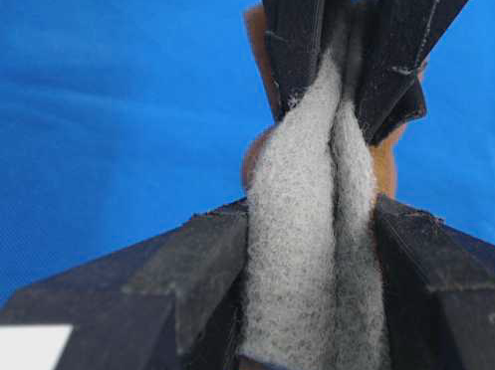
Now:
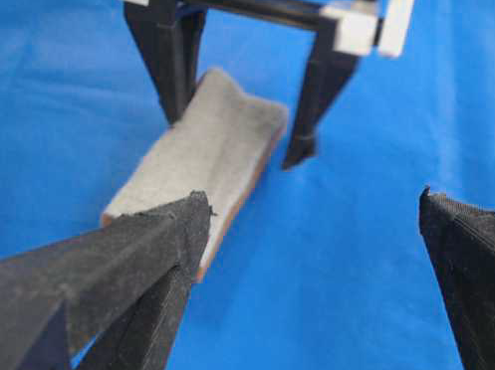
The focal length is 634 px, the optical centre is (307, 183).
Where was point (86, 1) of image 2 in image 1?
out of view
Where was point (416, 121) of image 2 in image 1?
[472, 144]
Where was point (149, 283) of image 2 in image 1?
on the gripper
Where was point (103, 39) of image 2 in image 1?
[96, 23]
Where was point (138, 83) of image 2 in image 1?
[140, 85]
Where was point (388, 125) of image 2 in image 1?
[438, 149]
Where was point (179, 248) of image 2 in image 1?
on the gripper
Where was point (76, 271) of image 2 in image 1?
on the gripper
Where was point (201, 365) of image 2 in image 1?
out of view
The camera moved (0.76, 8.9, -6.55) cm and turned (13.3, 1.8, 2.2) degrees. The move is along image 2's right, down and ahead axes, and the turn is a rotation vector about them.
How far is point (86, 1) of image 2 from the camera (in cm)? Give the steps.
Match in image 1: out of view, so can't triangulate
Depth by eye ~ 41.1 cm
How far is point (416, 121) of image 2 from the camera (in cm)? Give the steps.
Match in image 1: (472, 144)
Lens distortion: small
With the camera's turn undone = (472, 144) rotated by (-13.3, -1.8, -2.2) degrees = (454, 286)
Shift in y = 286 - 121 = 165 px
Pixels from centre = 286 - 183 = 103 px
Depth = (focal length * move down - pixels from centre * move ahead) / shift = (634 * 8.9 - 103 * (-6.55)) / 165 = (5642.6 - (-674.65)) / 165 = 6317.25 / 165 = 38.3 cm
